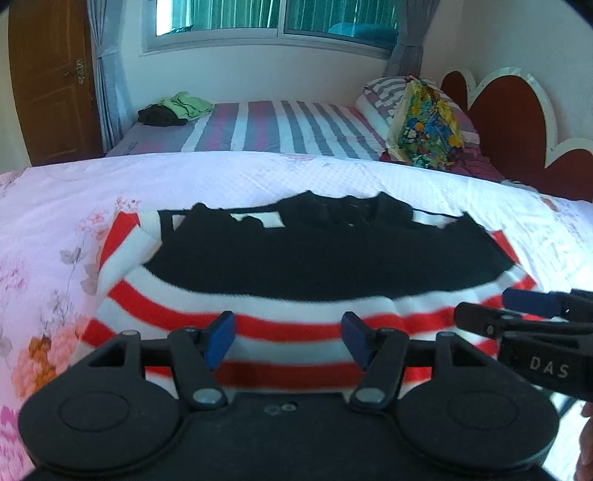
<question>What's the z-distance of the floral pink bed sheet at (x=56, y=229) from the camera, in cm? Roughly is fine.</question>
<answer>about 24 centimetres</answer>
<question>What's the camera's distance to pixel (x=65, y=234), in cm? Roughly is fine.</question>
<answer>about 24 centimetres</answer>
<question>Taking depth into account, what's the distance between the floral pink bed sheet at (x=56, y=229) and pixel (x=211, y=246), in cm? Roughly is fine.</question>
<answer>about 22 centimetres</answer>
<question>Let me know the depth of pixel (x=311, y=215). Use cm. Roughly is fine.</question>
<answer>about 28 centimetres</answer>
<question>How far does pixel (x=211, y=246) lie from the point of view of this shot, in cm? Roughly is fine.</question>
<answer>about 22 centimetres</answer>
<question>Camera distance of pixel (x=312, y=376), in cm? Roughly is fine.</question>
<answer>about 15 centimetres</answer>
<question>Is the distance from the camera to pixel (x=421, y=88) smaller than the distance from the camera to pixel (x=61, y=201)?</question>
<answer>no</answer>
